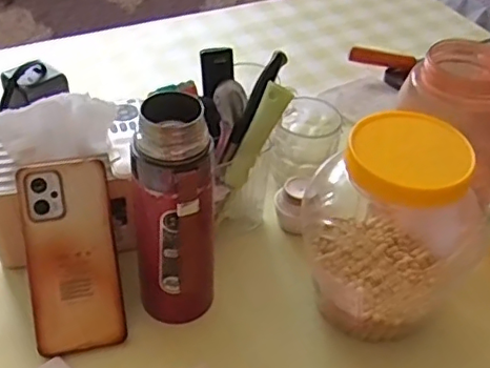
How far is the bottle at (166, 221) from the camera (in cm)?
49.7
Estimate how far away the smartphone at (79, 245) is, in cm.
52.9
